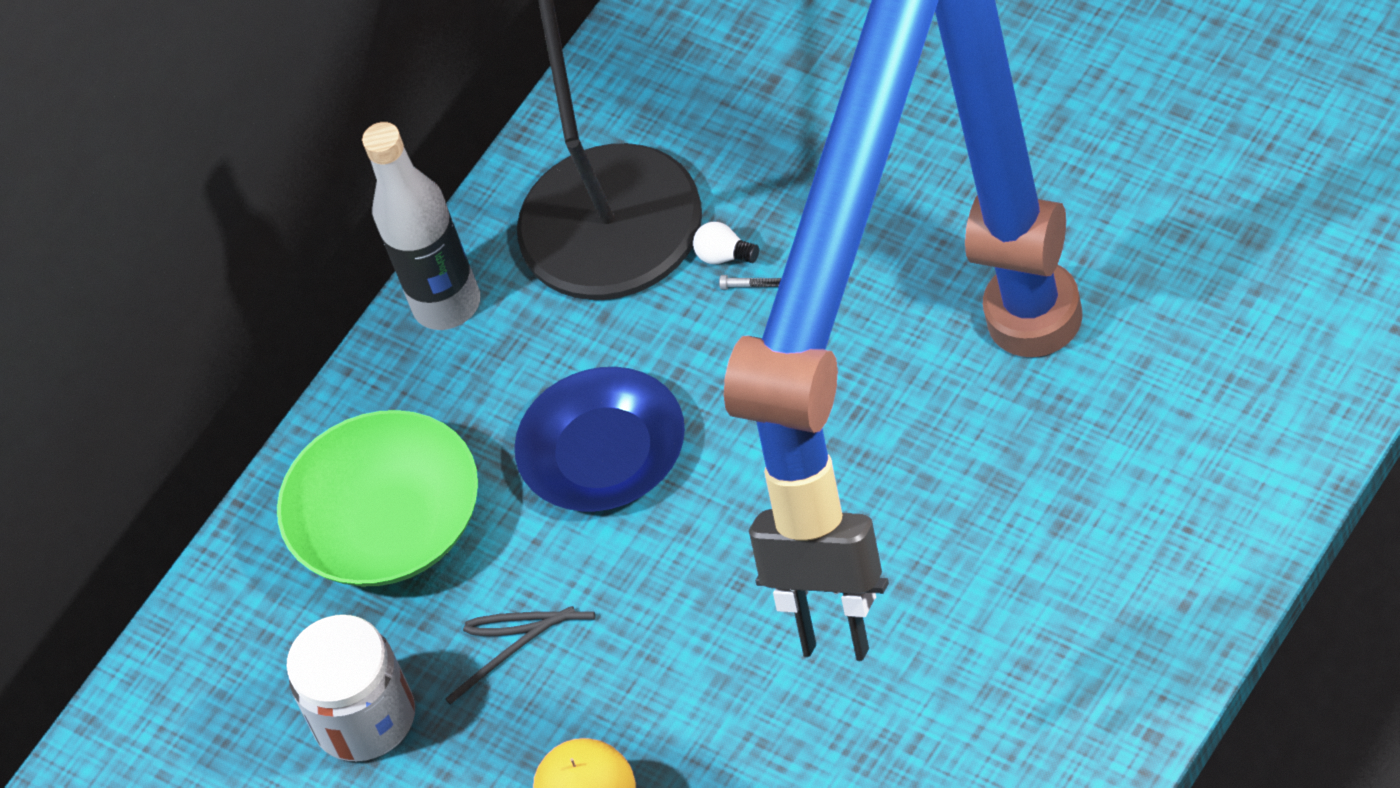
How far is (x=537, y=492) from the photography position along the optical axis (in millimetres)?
3879

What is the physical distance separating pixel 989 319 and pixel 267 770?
0.691 meters

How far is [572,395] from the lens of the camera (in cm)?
393.4

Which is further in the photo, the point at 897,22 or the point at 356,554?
the point at 356,554

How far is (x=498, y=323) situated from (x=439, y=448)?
0.477 feet

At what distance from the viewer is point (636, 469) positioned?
3.890 metres

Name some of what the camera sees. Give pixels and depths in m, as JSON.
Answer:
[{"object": "jar", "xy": [350, 688], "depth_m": 3.709}, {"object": "bolt", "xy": [747, 282], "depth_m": 3.970}]

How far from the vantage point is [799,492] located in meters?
3.453

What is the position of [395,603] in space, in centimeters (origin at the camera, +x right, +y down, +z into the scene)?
(-24.8, 17.1, 386.5)

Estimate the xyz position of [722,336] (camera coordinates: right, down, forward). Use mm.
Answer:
(19, -48, 3955)

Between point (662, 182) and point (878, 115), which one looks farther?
point (662, 182)

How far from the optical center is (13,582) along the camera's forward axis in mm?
3998

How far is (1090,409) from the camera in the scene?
3844 mm

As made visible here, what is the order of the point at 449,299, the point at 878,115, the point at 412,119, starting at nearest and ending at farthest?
1. the point at 878,115
2. the point at 449,299
3. the point at 412,119

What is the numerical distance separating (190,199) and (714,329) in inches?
18.12

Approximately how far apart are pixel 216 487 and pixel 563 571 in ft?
1.606

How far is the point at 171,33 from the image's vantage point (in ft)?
12.792

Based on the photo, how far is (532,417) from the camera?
3.924m
